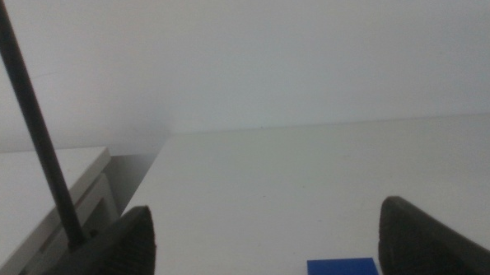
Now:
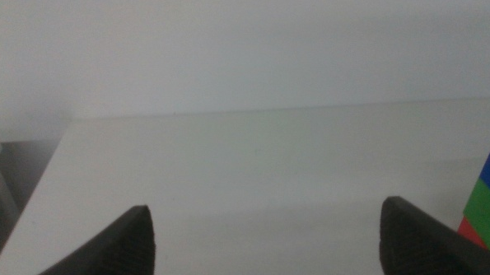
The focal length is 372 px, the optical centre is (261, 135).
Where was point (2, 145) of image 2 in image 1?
[111, 158]
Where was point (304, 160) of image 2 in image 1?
[397, 166]
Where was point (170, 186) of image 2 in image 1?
[258, 186]
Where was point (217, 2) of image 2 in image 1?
[306, 17]
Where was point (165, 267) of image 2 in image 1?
[256, 252]
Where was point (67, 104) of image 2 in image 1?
[168, 118]
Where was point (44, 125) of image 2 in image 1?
[147, 139]
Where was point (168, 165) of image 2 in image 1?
[257, 169]
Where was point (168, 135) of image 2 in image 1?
[256, 145]
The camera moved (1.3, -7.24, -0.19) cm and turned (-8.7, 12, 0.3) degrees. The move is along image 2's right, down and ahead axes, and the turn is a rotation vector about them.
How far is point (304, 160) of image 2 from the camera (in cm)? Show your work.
In image 1: (397, 166)
Lens distortion: small
Corrected for the turn = (397, 166) rotated by (8.7, -12, -0.3) degrees = (314, 109)
Disparity in y = 109 - 160 = -51 px
Pixels from centre = 109 - 135 = -26 px
Depth = (focal length * move down - pixels from centre * move ahead) / disparity = (372 * (-7.24) - (-26) * (-0.19)) / (-51) = (-2693.28 - 4.94) / (-51) = -2698.22 / (-51) = 52.9 cm
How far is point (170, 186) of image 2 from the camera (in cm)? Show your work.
In image 1: (258, 186)
Lens distortion: small
Corrected for the turn = (258, 186) rotated by (8.7, -12, -0.3) degrees = (179, 130)
Disparity in y = 130 - 186 = -56 px
Pixels from centre = 130 - 135 = -5 px
Depth = (focal length * move down - pixels from centre * move ahead) / disparity = (372 * (-7.24) - (-5) * (-0.19)) / (-56) = (-2693.28 - 0.95) / (-56) = -2694.23 / (-56) = 48.1 cm
